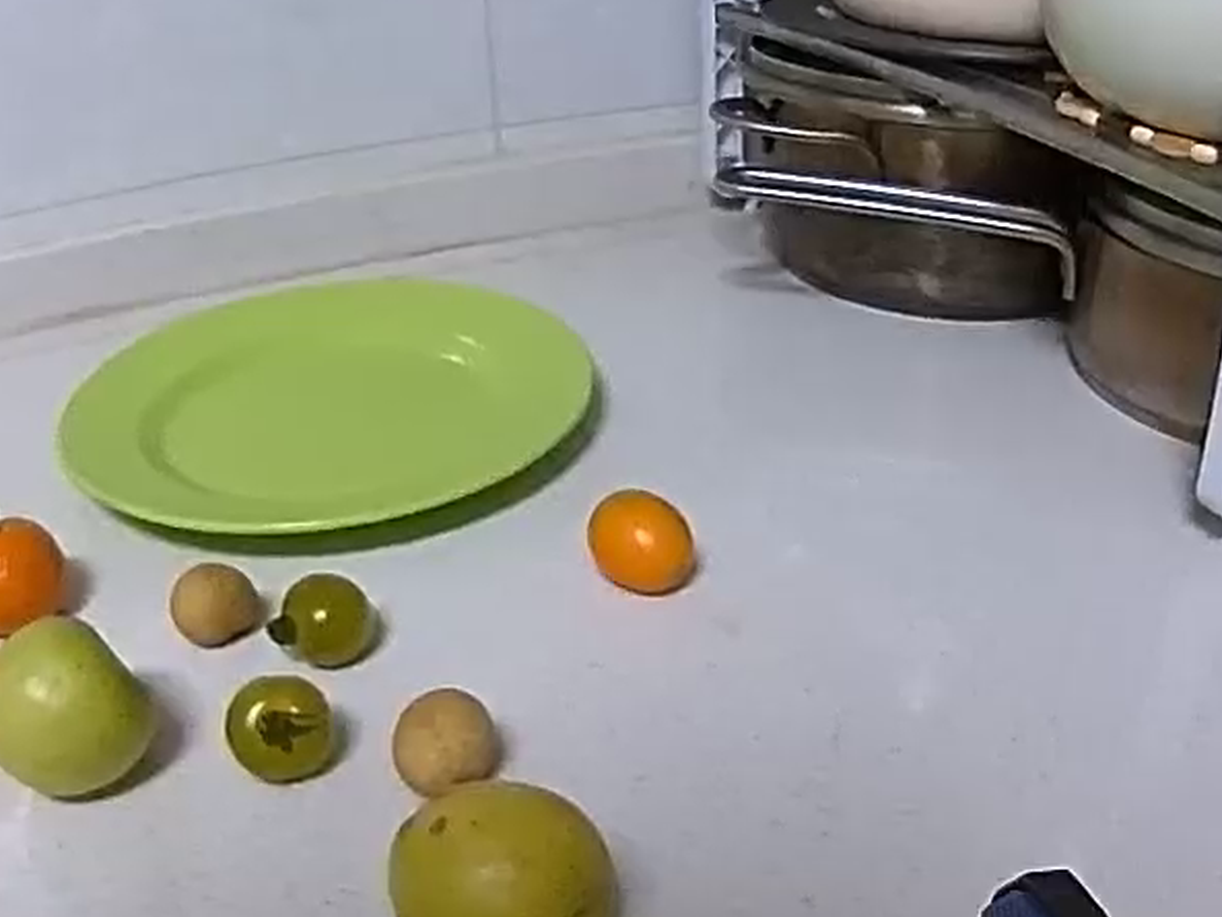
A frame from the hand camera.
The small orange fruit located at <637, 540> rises 0.026 m from the work surface.
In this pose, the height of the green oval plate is 0.017 m.
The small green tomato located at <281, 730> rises 0.025 m from the work surface.
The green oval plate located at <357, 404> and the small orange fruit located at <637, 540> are 0.176 m apart.
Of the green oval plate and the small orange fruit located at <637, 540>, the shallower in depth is the small orange fruit.
